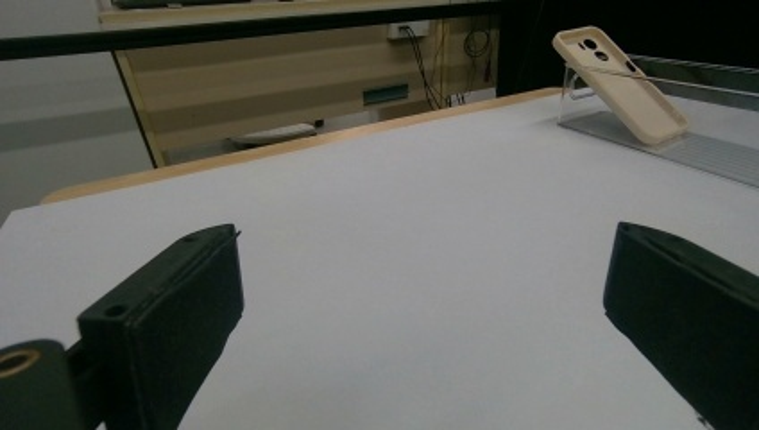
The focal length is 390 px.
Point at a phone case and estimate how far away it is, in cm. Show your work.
Location: (586, 49)
Opposite edges: (569, 31), (672, 139)
Apparent span = √((672 - 569)² + (139 - 31)²) = 149 px
Actual span ≈ 17.1 cm
Depth = focal length × actual span / apparent span = 390 × 17.1 / 149 = 44.8 cm
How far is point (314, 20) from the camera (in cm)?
106.7
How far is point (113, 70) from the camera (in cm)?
114.8
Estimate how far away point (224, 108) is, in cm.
136.4
